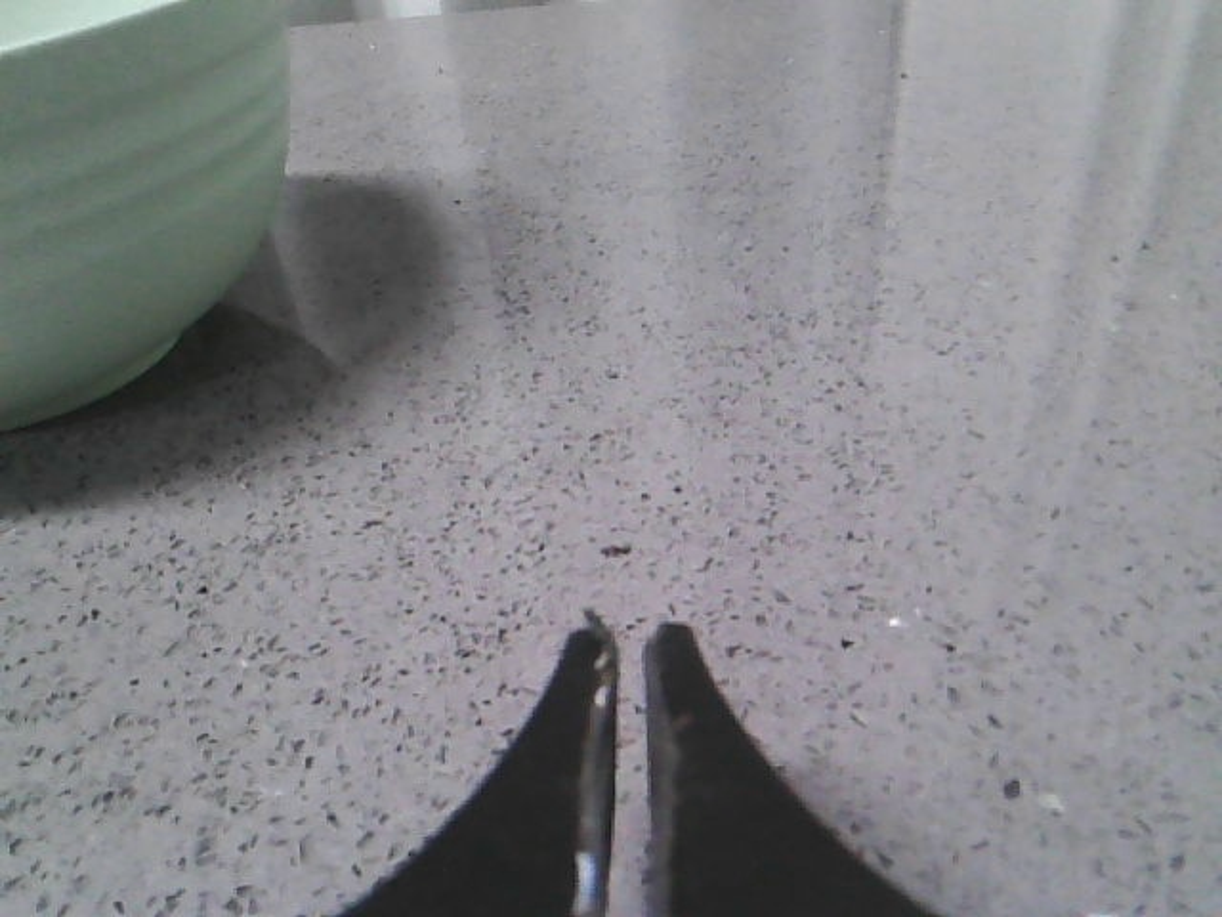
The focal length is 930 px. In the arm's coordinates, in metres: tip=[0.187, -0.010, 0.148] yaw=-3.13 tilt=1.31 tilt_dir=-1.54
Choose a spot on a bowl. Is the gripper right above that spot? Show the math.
Bowl: at (142, 106)
Where the gripper would land: (650, 860)
Offset right in the picture ≈ -0.090 m
Offset up in the picture ≈ 0.119 m
Picture right, in the arm's axes = (cos(yaw), sin(yaw)) = (cos(-3.13), sin(-3.13)) = (-1.000, -0.012)
Picture up, in the arm's axes = (-sin(yaw), cos(yaw)) = (0.012, -1.000)
Move = offset right × picture right + offset up × picture up = -0.090 × (-1.000, -0.012) + 0.119 × (0.012, -1.000) = (0.091, -0.118) m
Target = tip + move = (0.187, -0.010) + (0.091, -0.118) = (0.278, -0.128) m
Length of the move = √(0.091² + (-0.118)²) = 0.149 m
Lined up (within 0.02 m)? 0.149 ≥ 0.02, so no
